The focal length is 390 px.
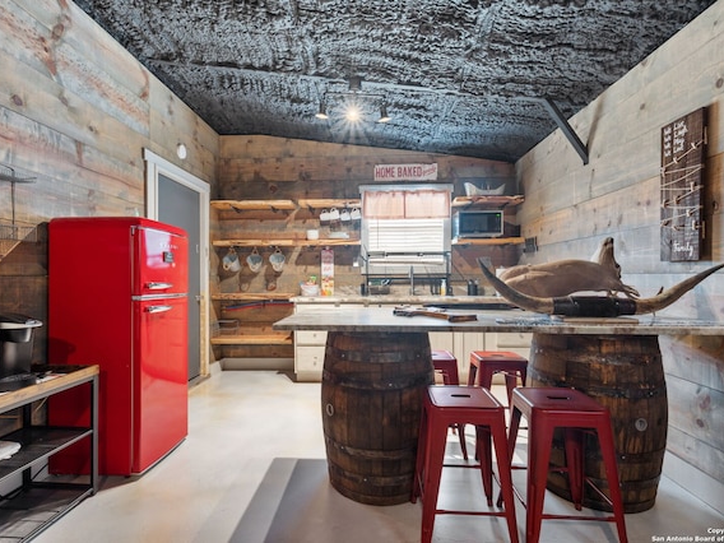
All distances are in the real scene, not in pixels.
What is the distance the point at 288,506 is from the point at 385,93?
9.97 feet

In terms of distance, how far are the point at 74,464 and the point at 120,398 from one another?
0.47 metres

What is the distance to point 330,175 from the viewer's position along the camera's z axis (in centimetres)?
471

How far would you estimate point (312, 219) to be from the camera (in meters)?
4.76

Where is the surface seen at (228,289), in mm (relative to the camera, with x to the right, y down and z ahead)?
(-1621, 224, 4702)

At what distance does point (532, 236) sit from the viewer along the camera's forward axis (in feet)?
13.5

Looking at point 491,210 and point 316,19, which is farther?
point 491,210

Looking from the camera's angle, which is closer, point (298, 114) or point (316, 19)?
point (316, 19)

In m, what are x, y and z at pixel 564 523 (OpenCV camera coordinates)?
(0.92, 1.15, 1.80)

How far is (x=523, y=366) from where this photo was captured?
2448 mm

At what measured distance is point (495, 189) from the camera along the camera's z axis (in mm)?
4352

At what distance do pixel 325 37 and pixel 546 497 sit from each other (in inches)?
118

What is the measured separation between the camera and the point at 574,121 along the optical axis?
3.17 metres

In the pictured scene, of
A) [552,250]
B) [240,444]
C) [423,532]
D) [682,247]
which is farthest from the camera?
[552,250]

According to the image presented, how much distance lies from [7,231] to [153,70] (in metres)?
1.92

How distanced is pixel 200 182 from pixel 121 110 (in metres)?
1.33

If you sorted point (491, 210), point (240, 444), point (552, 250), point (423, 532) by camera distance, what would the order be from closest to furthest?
point (423, 532)
point (240, 444)
point (552, 250)
point (491, 210)

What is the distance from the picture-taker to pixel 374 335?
1.85 meters

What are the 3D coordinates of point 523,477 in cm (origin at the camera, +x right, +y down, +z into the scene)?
(90, 116, 221)

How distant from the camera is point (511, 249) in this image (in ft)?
15.2

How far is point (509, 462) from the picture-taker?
5.29 feet

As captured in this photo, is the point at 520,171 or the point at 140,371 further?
the point at 520,171

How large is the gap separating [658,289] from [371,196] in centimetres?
298
